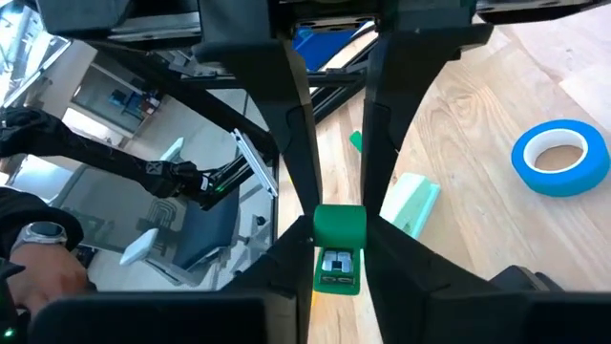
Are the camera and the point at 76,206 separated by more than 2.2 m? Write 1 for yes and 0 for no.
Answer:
0
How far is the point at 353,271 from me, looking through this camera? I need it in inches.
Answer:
The depth is 4.0 in.
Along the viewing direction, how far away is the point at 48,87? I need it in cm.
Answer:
It's roughly 390.8 cm from the lens.
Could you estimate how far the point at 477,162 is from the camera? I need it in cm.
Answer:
Looks like 32.5 cm.
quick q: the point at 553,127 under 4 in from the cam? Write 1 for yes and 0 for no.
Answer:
0
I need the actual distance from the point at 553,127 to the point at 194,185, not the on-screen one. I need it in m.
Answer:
Estimated: 0.689 m.
